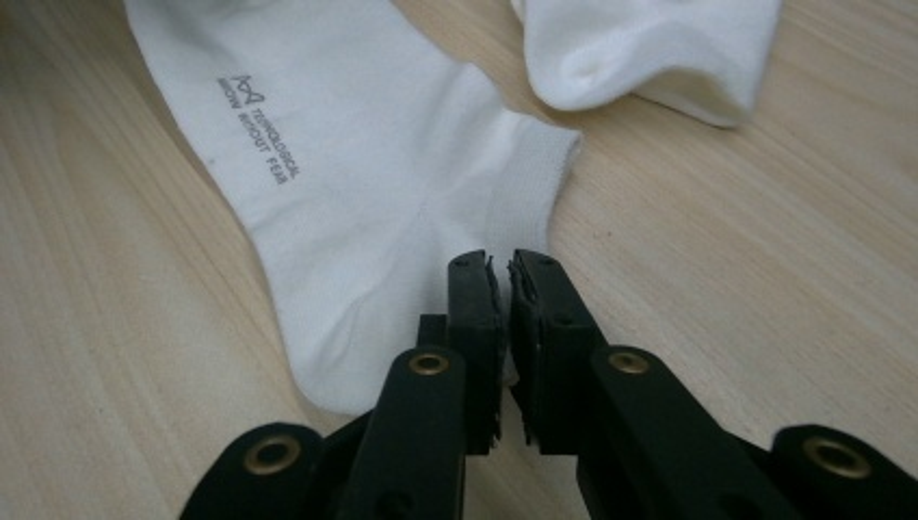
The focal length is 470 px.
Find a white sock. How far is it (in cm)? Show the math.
Pixel: (676, 50)
Edges: (527, 62), (765, 62)
Apparent size = 765 - 527 = 238 px
Actual size ≈ 7.3 cm
Distance from the camera = focal length * actual size / apparent size = 470 * 7.3 / 238 = 14.4 cm
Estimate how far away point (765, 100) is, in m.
0.143
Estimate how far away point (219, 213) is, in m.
0.128
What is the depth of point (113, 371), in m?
0.114
